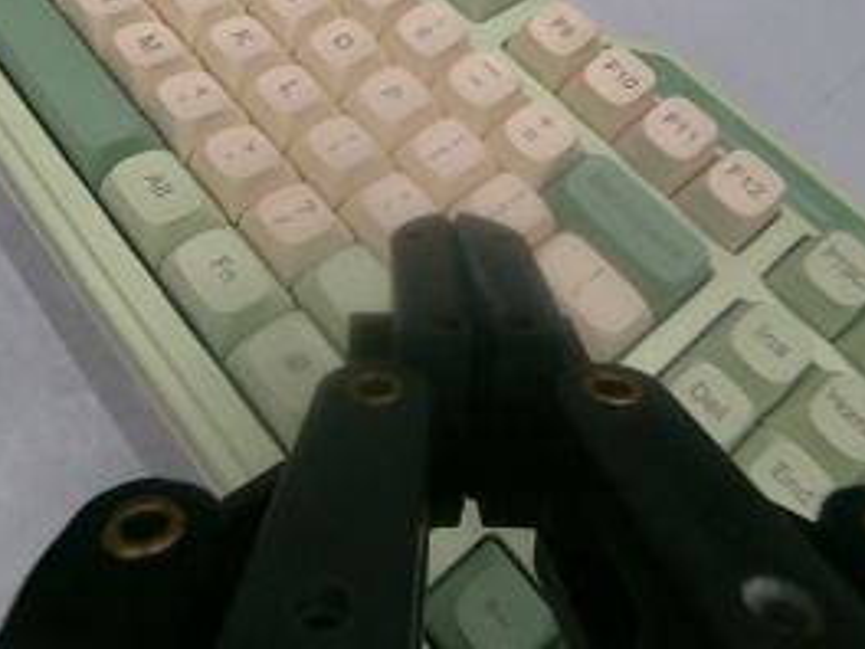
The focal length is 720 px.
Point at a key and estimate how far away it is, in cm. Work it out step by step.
Pixel: (355, 158)
Opposite edges: (309, 129), (362, 182)
Size in pixels = sqrt((362 - 309)^2 + (182 - 129)^2) = 75 px
Physical size: about 1.7 cm
Depth = focal length * physical size / size in pixels = 720 * 1.7 / 75 = 16.3 cm
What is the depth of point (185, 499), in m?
0.061
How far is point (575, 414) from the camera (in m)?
0.069
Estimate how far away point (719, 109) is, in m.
0.177
